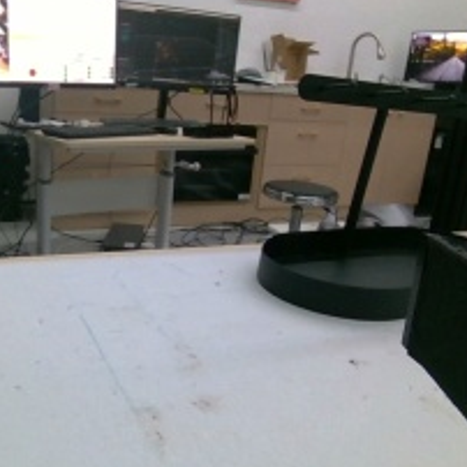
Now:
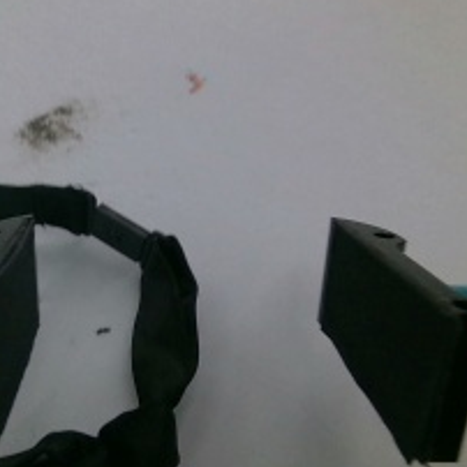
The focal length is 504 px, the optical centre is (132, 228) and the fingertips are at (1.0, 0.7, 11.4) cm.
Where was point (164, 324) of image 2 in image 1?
out of view
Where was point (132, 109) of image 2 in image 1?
out of view
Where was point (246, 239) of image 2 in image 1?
out of view
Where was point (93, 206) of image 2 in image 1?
out of view
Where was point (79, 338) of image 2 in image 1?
out of view
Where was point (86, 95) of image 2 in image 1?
out of view
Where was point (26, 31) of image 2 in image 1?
[259, 411]
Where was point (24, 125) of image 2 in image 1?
out of view
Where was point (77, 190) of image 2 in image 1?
out of view
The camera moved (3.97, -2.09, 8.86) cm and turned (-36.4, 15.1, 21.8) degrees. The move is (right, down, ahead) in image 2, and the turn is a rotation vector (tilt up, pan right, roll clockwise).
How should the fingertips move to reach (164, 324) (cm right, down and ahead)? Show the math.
Same point in image 1: out of view, so can't triangulate
Estimated depth ~ 11.6 cm
Right of the camera = (x - centre x) * depth / focal length = (164 - 132) * 11.6 / 504 = 0.7 cm
Down from the camera = (y - centre y) * depth / focal length = (324 - 228) * 11.6 / 504 = 2.2 cm
Offset = (right, down, depth) - fingertips = (0.7, 2.2, 11.6) - (1.0, 0.7, 11.4) = (-0.3, 1.5, 0.2) cm
Between the fingers? maybe
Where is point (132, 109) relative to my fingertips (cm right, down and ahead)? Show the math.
Same point in image 1: out of view, so can't triangulate
Estimated depth ~ 18.8 cm
Right of the camera = (x - centre x) * depth / focal length = (132 - 132) * 18.8 / 504 = 0.0 cm
Down from the camera = (y - centre y) * depth / focal length = (109 - 228) * 18.8 / 504 = -4.4 cm
Offset = (right, down, depth) - fingertips = (0.0, -4.4, 18.8) - (1.0, 0.7, 11.4) = (-1.0, -5.1, 7.4) cm
Between the fingers? no
